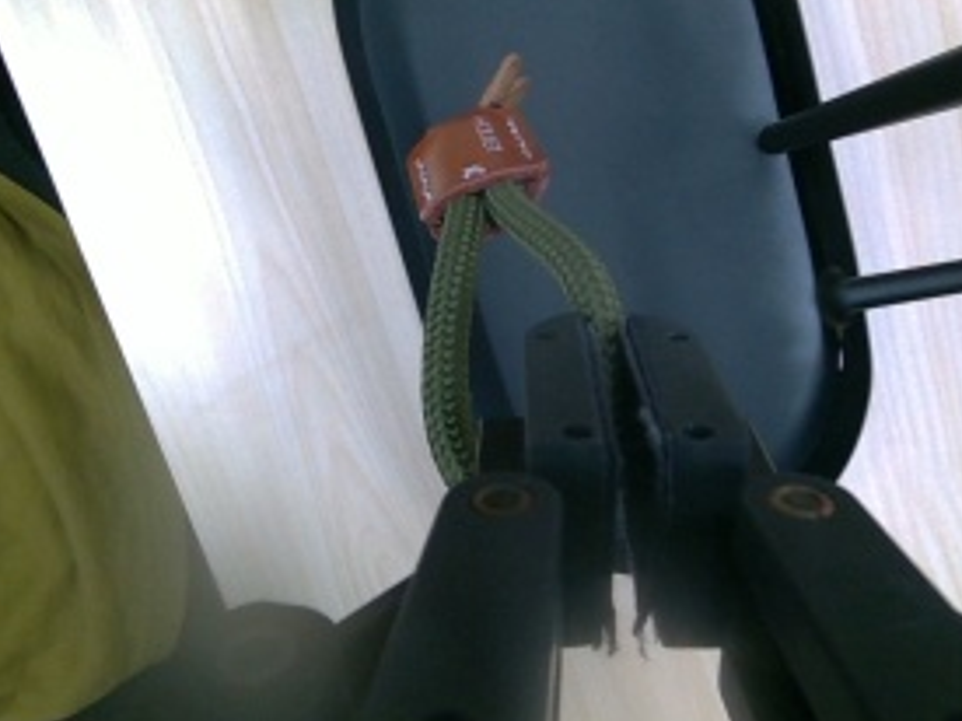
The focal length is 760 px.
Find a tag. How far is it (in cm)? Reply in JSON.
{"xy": [481, 148], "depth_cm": 13.5}
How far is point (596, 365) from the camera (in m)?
0.10
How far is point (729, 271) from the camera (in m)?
0.30
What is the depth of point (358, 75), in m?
0.29
